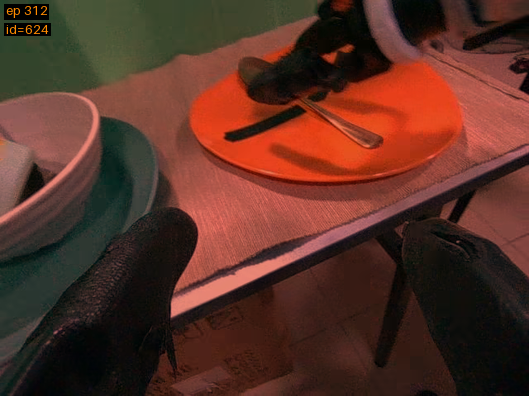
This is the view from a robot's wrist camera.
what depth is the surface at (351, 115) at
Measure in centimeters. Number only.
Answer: 27.9
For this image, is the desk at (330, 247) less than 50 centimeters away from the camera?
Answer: Yes
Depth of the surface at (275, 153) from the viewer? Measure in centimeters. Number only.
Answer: 25.8
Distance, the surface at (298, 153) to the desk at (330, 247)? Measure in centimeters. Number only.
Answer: 8.0
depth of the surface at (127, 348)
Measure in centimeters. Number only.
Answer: 6.4
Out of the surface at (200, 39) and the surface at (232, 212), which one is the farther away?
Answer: surface at (200, 39)
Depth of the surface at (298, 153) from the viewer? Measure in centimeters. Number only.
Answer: 25.5
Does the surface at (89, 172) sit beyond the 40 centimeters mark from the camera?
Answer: No
